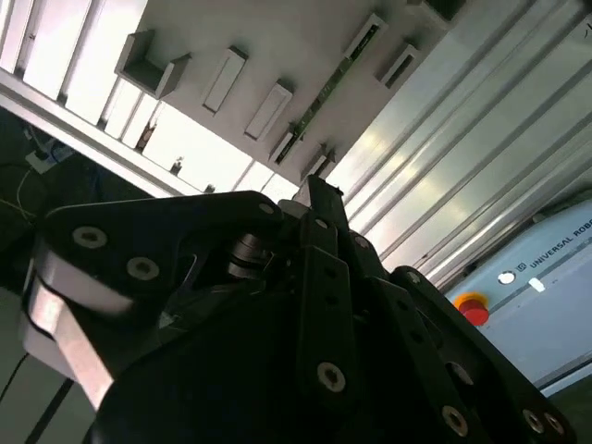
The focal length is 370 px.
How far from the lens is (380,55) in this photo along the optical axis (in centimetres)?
30.0

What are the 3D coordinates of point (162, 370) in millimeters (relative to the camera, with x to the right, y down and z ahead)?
(-22, 25, 61)

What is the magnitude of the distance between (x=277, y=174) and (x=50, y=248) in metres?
0.305

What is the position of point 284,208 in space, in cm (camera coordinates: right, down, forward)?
(-0.4, -0.4, 13.5)

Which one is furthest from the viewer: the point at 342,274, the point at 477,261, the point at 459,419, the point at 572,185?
the point at 477,261

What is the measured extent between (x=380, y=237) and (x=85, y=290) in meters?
0.358

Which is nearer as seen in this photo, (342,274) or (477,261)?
(342,274)

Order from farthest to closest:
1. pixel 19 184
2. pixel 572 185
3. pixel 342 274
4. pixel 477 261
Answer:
pixel 19 184 → pixel 477 261 → pixel 572 185 → pixel 342 274

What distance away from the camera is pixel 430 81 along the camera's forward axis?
0.315 metres

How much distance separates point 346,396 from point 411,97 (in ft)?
1.012

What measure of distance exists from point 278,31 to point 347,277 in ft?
0.846

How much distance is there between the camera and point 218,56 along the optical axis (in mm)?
305

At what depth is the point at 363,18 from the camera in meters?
0.286

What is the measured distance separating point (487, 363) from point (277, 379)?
6.1cm

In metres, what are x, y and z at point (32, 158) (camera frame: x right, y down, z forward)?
(-0.892, -0.206, 1.234)

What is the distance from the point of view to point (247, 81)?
0.314 m

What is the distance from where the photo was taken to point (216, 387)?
63 millimetres

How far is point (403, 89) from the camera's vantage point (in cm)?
31.9

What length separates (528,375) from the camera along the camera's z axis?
1.520 ft

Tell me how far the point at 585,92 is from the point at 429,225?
0.577 feet

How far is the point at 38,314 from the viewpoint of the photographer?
0.077 m

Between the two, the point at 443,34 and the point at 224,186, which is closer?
the point at 443,34
